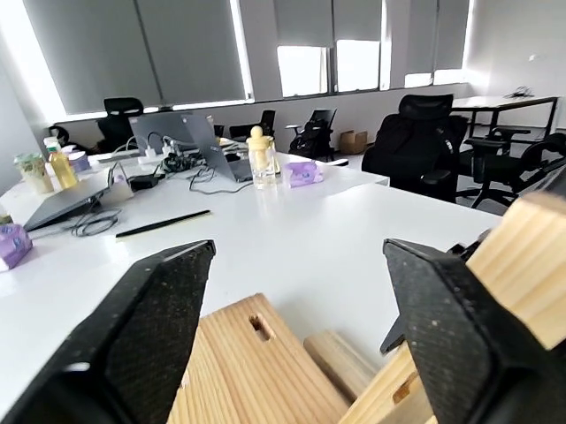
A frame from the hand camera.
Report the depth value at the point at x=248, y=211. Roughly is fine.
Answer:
Somewhere near 70 centimeters.
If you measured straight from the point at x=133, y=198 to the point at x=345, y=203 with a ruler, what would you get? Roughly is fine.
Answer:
I get 68 centimeters.
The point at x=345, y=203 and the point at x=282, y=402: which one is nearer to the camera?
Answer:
Going with the point at x=282, y=402.
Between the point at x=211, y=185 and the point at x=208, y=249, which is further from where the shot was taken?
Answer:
The point at x=211, y=185 is more distant.
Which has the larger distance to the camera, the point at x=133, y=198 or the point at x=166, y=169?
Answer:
The point at x=166, y=169 lies farther out.
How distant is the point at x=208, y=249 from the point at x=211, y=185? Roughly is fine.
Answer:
About 90 centimeters apart.
